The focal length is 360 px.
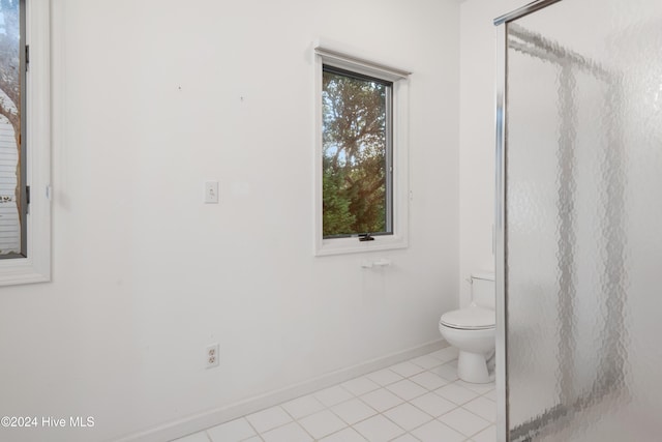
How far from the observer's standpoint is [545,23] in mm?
1172

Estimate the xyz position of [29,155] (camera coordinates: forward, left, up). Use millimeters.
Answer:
(1394, 1171, 253)

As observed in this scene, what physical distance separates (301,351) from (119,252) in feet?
3.60

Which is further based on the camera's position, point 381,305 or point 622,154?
point 381,305

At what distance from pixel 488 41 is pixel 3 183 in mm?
3007

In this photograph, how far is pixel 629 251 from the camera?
996 millimetres

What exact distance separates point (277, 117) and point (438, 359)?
1977 mm

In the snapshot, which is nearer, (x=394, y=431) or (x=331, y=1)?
(x=394, y=431)

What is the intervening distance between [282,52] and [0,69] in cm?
121

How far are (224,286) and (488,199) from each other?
1981mm

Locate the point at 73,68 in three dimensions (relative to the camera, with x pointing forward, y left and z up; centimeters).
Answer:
(145, 104, 62)

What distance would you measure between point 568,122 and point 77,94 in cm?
181

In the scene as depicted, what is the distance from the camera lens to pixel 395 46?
2.46m

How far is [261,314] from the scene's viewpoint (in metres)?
1.92

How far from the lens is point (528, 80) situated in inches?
47.6

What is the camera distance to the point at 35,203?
55.1 inches

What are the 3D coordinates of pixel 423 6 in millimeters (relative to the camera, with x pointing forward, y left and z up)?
(2625, -677, 1566)

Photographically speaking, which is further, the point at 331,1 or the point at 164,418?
the point at 331,1

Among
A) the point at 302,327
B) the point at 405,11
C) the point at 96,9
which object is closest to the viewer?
the point at 96,9

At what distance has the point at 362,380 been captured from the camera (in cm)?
226

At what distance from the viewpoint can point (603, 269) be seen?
40.9 inches

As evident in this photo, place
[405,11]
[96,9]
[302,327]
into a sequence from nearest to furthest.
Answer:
[96,9] < [302,327] < [405,11]

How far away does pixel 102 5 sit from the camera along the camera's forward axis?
1492mm
